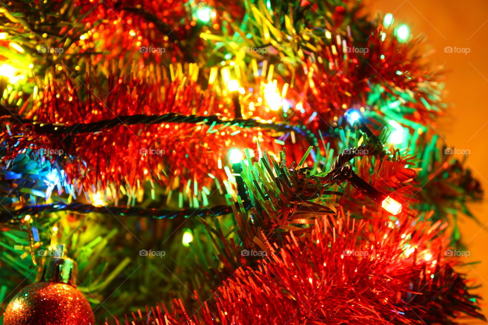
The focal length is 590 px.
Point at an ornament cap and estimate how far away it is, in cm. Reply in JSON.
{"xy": [58, 268], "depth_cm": 23.4}
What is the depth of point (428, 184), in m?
0.339
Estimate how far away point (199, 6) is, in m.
0.324
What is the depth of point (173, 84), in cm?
27.3
